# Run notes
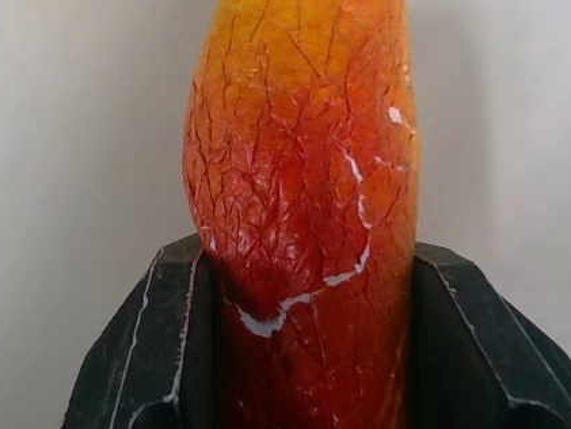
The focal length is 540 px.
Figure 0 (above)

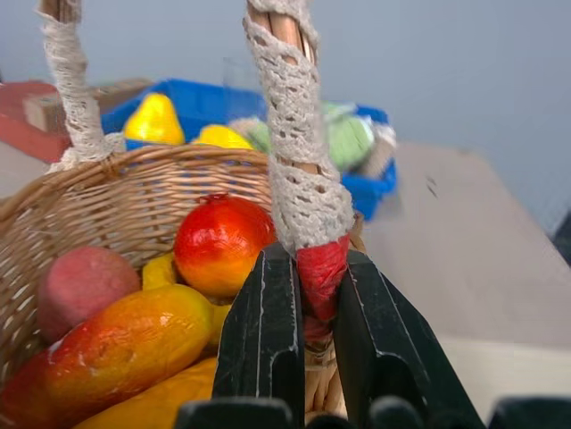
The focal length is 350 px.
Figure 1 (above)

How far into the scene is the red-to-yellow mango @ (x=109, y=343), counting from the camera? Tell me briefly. Looks like 16.3 cm.
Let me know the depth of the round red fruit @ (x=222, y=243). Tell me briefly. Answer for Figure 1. I'd say 21.3 cm.
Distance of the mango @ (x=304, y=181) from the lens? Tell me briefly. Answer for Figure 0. Around 7.1 cm.
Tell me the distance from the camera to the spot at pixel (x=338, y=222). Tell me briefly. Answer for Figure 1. The depth is 7.4 cm.
